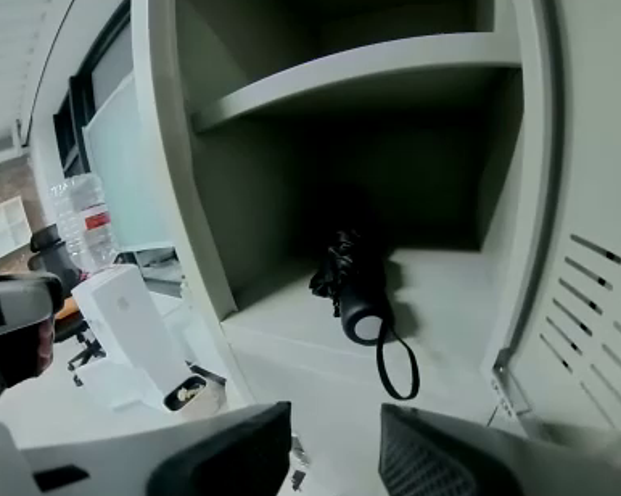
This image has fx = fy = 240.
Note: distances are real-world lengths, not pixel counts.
How much is the distance from the spot at pixel (224, 405) to the spot at pixel (192, 202)? No need to be exact.
around 138 cm

Can the camera see the umbrella right now? True or false?
true

I'm checking: the spot at pixel (456, 285) further than 46 cm from the camera? True or false?
false

